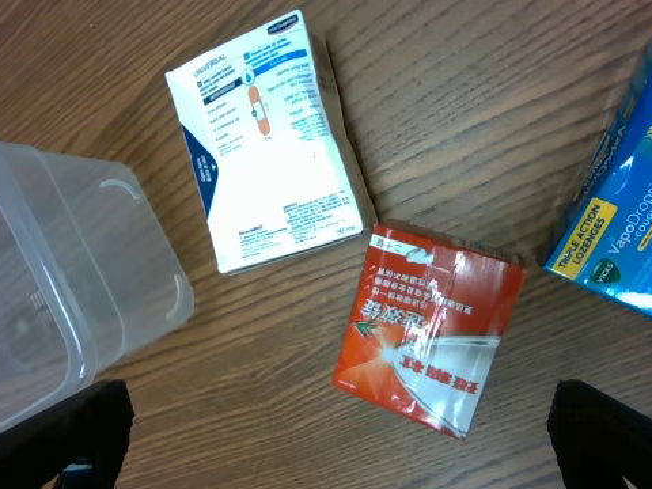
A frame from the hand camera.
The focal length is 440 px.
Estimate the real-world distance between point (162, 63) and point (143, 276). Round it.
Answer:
13 centimeters.
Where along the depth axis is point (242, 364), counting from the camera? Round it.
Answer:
28 centimeters.
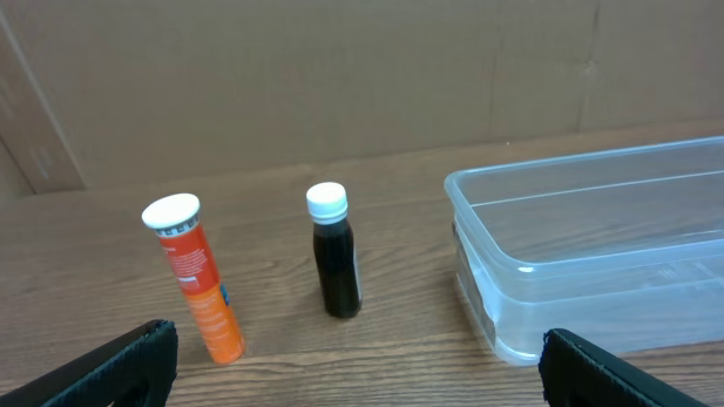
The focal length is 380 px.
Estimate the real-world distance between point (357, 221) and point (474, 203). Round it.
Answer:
16 centimeters.
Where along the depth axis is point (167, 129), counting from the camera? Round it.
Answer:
59 centimeters.
